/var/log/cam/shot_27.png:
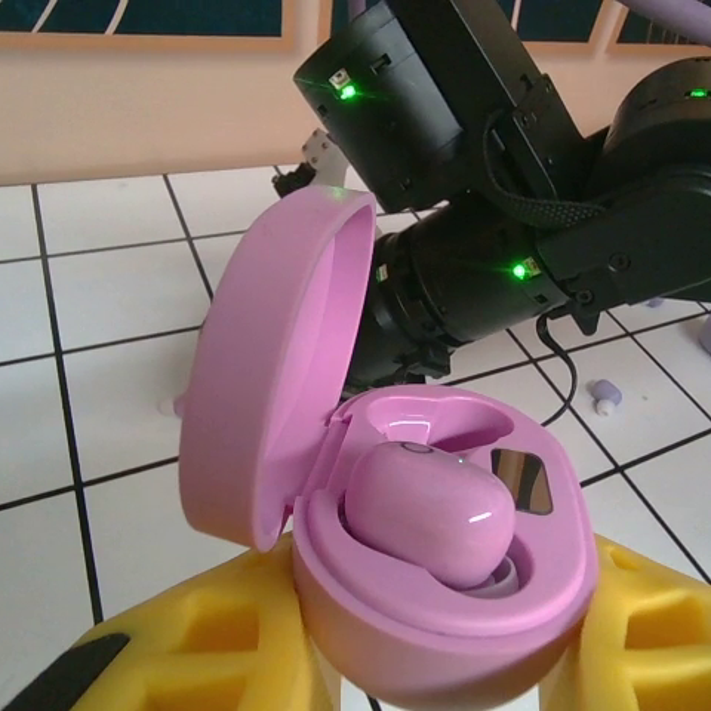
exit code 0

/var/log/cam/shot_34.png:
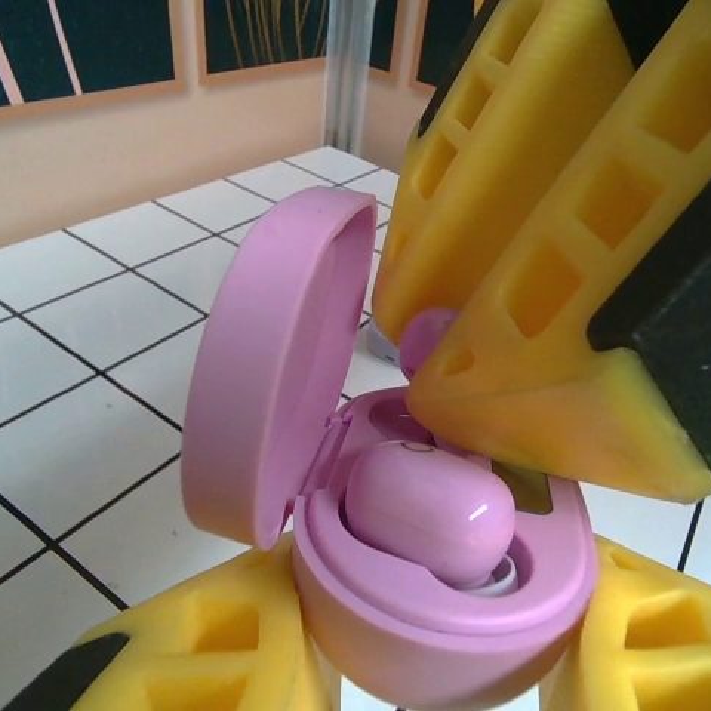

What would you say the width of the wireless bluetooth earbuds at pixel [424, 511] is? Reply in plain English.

Around 1.4 cm across.

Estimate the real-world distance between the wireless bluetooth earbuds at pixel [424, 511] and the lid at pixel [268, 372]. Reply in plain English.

Straight line: 2.5 cm.

